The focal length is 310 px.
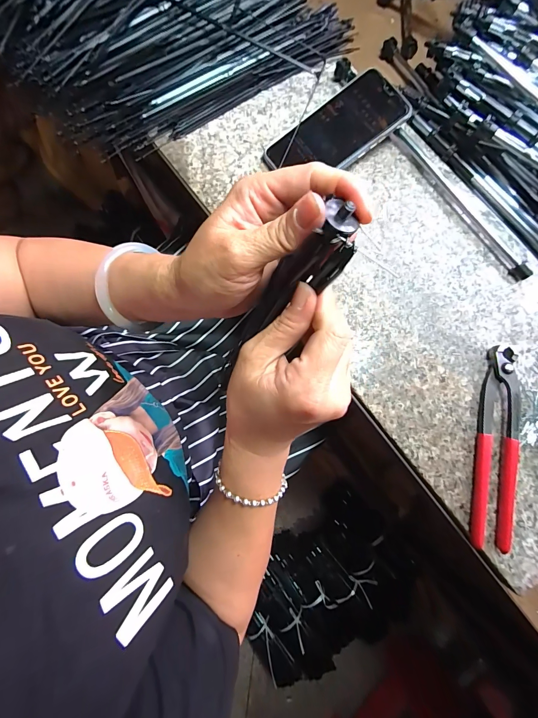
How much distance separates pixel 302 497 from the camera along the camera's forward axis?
1087 millimetres

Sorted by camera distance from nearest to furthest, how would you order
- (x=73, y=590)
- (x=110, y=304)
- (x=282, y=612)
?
(x=73, y=590)
(x=110, y=304)
(x=282, y=612)

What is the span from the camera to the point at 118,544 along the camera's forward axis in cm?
19.3

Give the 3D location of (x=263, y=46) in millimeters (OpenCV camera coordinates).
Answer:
(-6, -368, 370)

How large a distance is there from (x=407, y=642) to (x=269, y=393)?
1335 mm

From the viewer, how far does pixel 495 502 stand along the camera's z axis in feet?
1.025

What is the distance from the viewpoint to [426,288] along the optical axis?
1.144 feet

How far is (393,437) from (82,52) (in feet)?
1.761

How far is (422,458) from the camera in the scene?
31.9cm

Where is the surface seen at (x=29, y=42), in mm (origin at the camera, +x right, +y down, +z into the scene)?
(-266, -351, 348)

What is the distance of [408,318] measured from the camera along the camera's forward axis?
34.3 centimetres

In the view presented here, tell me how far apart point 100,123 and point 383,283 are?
38.1 centimetres

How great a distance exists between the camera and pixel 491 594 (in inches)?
29.16

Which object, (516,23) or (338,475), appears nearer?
(516,23)

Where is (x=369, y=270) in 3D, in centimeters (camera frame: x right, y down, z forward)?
(11.3, -9.9, 35.2)

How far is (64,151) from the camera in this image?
36.17 inches

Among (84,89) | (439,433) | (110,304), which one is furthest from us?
(84,89)

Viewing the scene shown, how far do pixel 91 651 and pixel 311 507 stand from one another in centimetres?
99.5

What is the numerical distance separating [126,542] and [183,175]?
1.227 ft

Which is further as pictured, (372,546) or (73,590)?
(372,546)

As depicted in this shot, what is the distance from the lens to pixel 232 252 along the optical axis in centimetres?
16.0

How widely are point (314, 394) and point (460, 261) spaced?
30.2 centimetres

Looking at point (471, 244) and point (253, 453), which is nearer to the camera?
point (253, 453)
